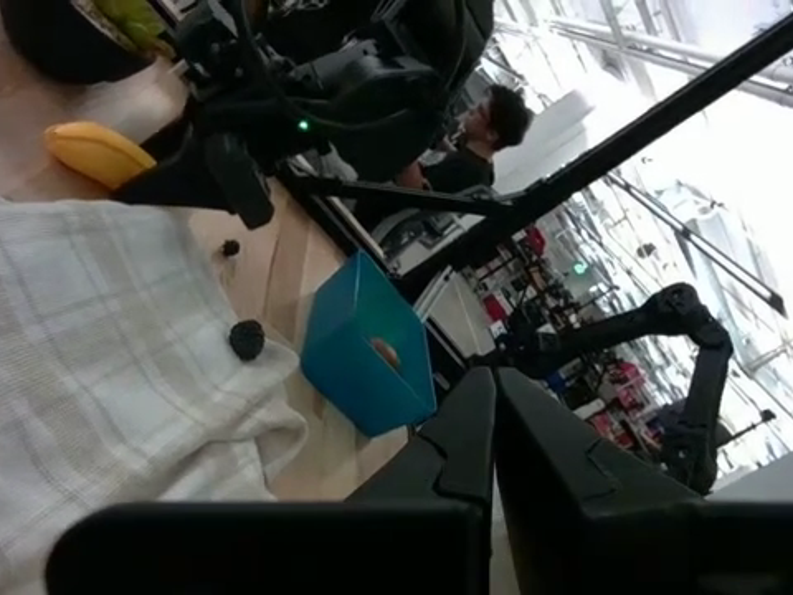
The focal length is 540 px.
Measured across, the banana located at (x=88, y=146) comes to 0.04 m.
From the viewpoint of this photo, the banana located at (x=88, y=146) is 0.36 m away.
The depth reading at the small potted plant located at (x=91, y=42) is 0.39 m.
